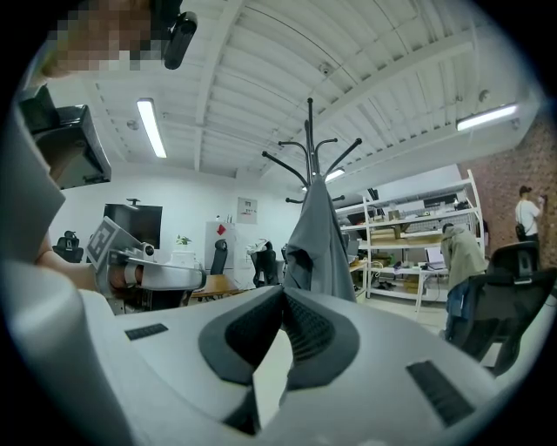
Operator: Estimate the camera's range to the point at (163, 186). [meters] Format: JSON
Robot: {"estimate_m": 2.22}
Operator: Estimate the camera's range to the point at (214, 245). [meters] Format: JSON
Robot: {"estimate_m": 2.13}
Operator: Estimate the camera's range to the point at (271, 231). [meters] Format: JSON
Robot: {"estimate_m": 3.20}
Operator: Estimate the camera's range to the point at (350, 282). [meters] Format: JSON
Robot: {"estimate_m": 0.28}
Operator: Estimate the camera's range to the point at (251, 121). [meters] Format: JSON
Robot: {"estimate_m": 1.67}
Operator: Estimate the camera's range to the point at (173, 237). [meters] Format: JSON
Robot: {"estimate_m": 2.23}
